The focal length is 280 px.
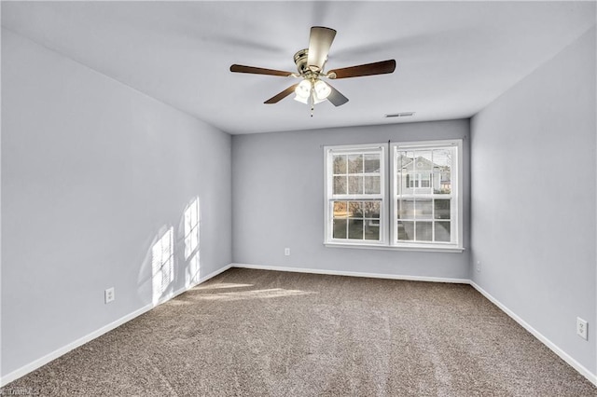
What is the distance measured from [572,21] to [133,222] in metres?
3.84

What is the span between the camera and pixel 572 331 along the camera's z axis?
2064 millimetres

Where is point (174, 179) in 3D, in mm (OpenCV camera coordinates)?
(-1544, -239, 3510)

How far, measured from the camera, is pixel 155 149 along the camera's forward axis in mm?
3180

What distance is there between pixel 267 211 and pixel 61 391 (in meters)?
3.25

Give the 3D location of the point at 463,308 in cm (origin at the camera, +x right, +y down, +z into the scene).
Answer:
(180, 121, 307)

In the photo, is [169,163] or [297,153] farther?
[297,153]

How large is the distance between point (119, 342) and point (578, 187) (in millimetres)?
3761

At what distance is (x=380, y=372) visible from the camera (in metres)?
2.00

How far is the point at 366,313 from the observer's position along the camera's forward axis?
298 centimetres

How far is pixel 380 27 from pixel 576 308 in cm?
241

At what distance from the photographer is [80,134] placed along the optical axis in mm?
2346

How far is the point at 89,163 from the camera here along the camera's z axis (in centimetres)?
241

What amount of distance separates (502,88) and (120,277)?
4219 mm

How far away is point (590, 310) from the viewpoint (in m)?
1.89

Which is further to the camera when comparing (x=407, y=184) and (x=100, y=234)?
(x=407, y=184)

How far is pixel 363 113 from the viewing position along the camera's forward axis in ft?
12.0

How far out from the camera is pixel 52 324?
212 centimetres

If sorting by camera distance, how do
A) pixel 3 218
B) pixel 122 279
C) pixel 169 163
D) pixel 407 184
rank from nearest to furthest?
pixel 3 218 < pixel 122 279 < pixel 169 163 < pixel 407 184

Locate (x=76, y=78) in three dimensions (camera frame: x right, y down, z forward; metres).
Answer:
(-1.82, -0.98, 2.30)

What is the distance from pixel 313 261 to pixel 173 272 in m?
2.08

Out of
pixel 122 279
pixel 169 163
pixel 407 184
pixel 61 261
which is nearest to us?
pixel 61 261

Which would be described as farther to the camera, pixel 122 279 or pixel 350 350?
pixel 122 279
